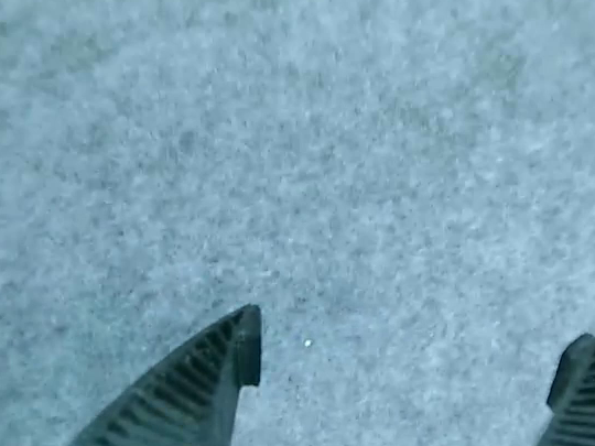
* **pixel (588, 199)–pixel (213, 197) distance (millimetres):** 137
* **3D dist pixel (193, 113) to pixel (218, 207) (millimetres):** 34
* **pixel (334, 442) distance from lens (millimetres):** 162
* **camera-to-pixel (218, 207) distance (millimetres):** 169
* **depth at pixel (193, 113) (millimetres):** 172
* **range to pixel (299, 14) (millimetres):** 180
* **pixel (213, 197) depth value (millimetres):** 169
* **camera depth of pixel (588, 199) (millimetres):** 184
